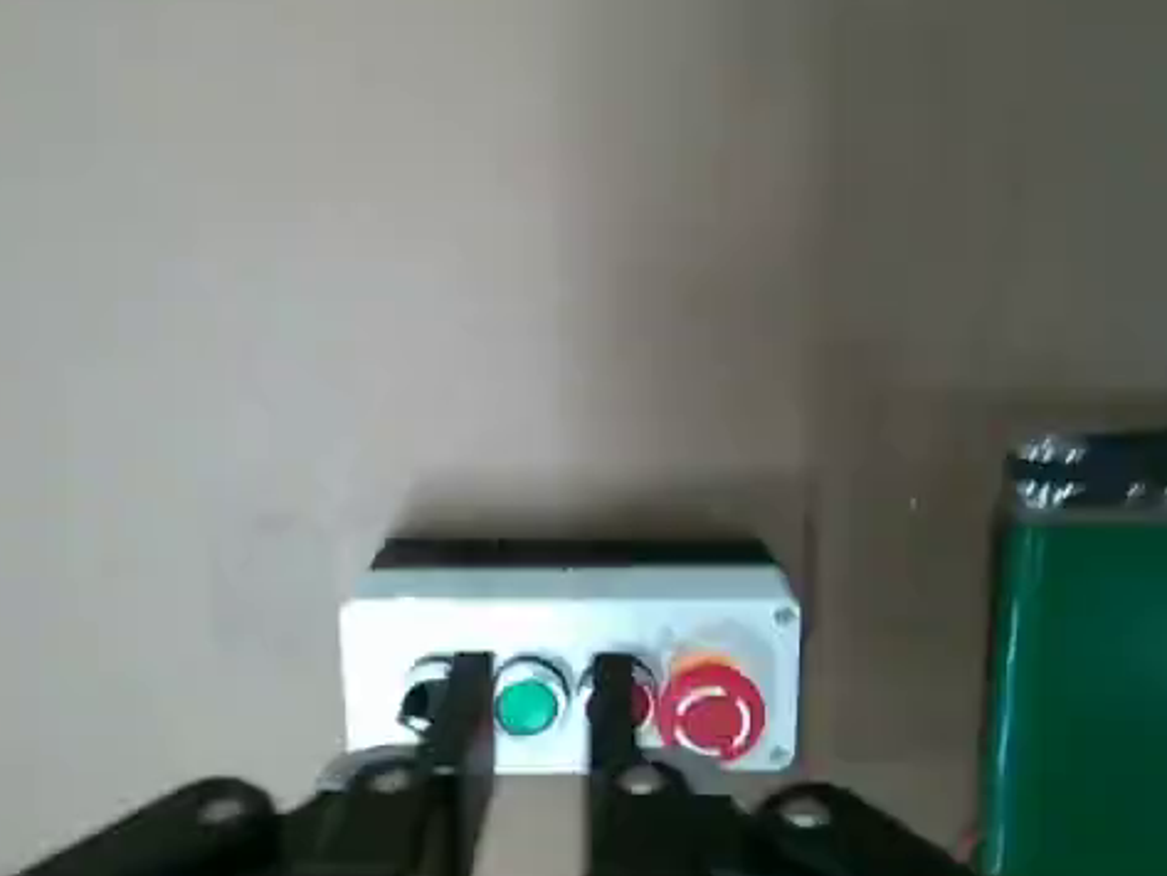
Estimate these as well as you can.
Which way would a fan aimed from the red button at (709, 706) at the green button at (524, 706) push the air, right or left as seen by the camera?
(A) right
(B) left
(B)
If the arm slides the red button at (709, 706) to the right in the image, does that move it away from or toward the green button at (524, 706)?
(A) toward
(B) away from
(B)
